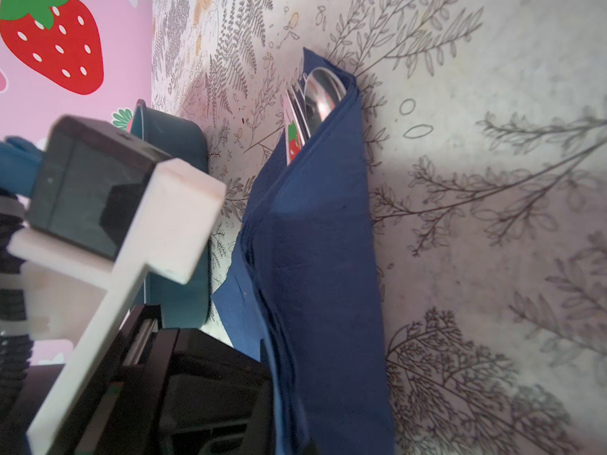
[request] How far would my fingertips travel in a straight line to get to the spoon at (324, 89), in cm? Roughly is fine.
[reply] 13
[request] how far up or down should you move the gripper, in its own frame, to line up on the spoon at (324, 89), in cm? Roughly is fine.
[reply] 9 up
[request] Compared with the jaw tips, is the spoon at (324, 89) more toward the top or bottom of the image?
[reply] top
